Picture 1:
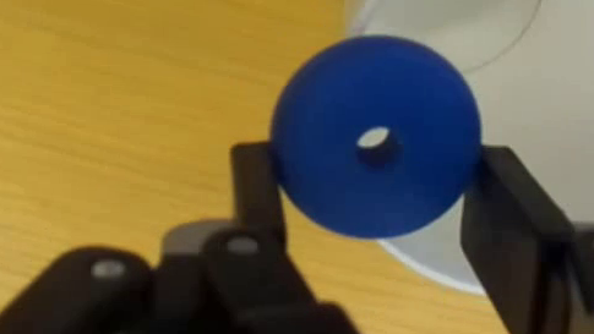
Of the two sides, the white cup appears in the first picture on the right.
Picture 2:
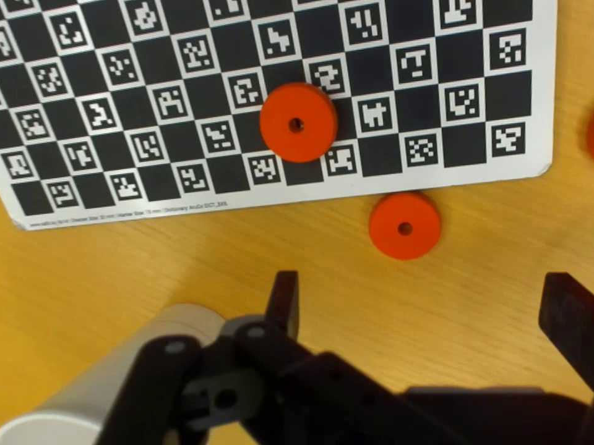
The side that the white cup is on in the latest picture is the left.
